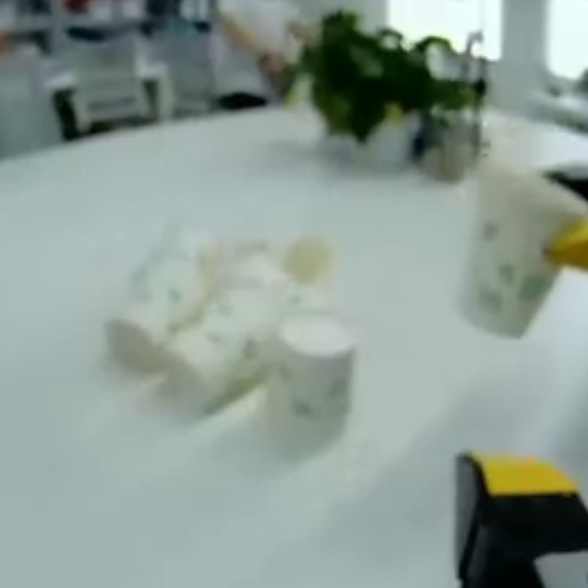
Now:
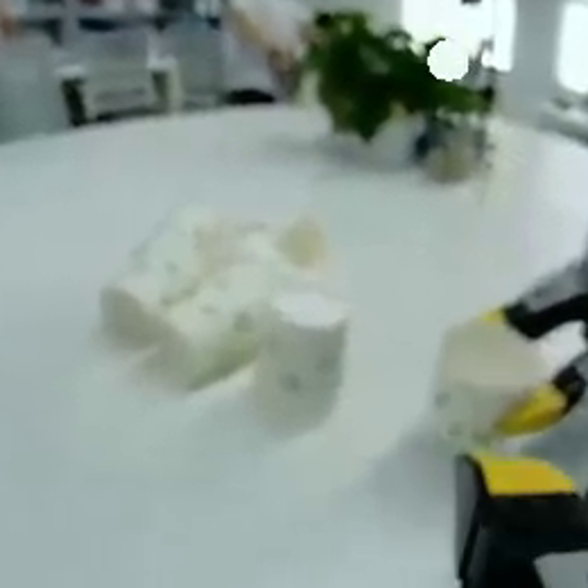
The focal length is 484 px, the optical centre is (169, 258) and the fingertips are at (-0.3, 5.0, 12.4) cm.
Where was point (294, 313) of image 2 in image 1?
[302, 342]
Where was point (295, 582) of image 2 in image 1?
out of view
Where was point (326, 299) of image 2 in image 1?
[334, 324]
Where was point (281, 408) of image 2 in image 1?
[292, 432]
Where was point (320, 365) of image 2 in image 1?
[330, 391]
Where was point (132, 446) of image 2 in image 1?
[143, 478]
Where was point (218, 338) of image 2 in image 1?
[226, 366]
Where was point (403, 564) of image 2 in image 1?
[410, 580]
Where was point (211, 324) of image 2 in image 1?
[218, 353]
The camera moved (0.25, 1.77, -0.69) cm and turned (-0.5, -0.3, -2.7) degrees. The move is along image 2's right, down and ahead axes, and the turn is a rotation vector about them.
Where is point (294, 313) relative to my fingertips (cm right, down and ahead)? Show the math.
Match in image 1: (302, 342)
Lens distortion: small
Without the rotation = (302, 342) rotated by (0.5, 0.3, 2.7) degrees = (301, 344)
Shift in y = 344 - 313 = 31 px
Pixels from centre = 344 - 258 = 86 px
Depth = (focal length × move down - pixels from centre × move ahead) / shift = (484 × 1.77 - 86 × (-0.69)) / 31 = (856.68 - (-59.34)) / 31 = 916.02 / 31 = 29.5 cm
Right of the camera ≈ 7.8 cm
Down from the camera ≈ 3.4 cm
Offset = (right, down, depth) - fingertips = (7.8, 3.4, 29.5) - (-0.3, 5.0, 12.4) = (8.1, -1.6, 17.1) cm
Would the fingertips close on that exact spot? no
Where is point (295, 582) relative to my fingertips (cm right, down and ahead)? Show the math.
Match in image 1: out of view, so can't triangulate
Depth ≈ 20.8 cm
Right of the camera ≈ 6.7 cm
Down from the camera ≈ 17.1 cm
Offset = (right, down, depth) - fingertips = (6.7, 17.1, 20.8) - (-0.3, 5.0, 12.4) = (7.0, 12.1, 8.4) cm
Would the fingertips close on that exact spot? no
